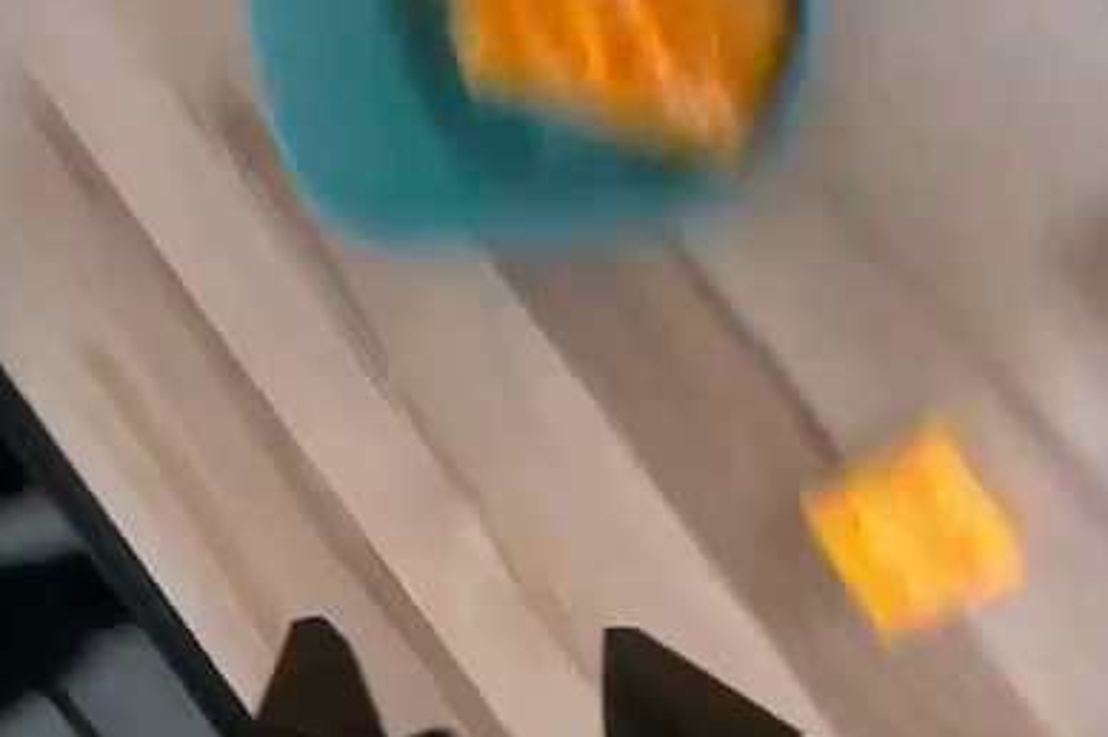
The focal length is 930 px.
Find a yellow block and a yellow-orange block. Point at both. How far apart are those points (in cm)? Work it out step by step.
Yellow block: pixel (646, 61), depth ≈ 17.9 cm
Yellow-orange block: pixel (909, 521), depth ≈ 19.3 cm
Difference across the image ≈ 10.6 cm
Depth difference = 19.3 - 17.9 = 1.4 cm
Distance = √(difference across the image² + depth difference²) = √(10.6² + 1.4²) = 10.7 cm
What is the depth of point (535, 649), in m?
0.273
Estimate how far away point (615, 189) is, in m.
0.190
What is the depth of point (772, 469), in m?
0.224
